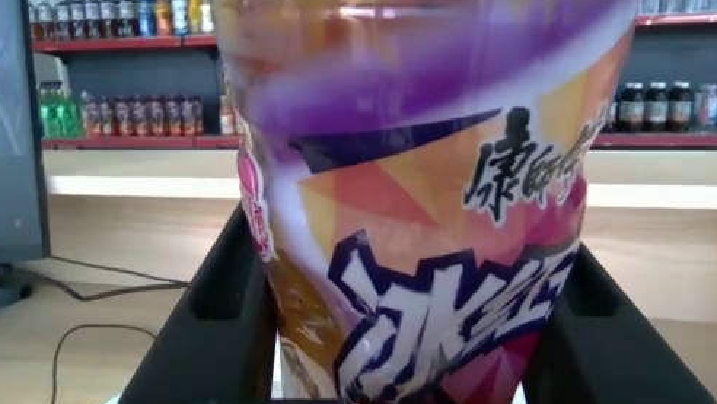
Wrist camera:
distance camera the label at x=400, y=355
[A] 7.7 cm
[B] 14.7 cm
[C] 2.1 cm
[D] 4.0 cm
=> [A] 7.7 cm
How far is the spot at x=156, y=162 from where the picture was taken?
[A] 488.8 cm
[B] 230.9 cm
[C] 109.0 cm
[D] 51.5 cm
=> [D] 51.5 cm
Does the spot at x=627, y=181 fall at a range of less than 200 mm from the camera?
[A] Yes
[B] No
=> [B] No
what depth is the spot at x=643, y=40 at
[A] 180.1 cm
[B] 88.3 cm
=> [A] 180.1 cm
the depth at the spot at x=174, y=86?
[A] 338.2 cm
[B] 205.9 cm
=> [B] 205.9 cm
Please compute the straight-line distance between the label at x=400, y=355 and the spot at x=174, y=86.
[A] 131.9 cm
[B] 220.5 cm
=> [B] 220.5 cm
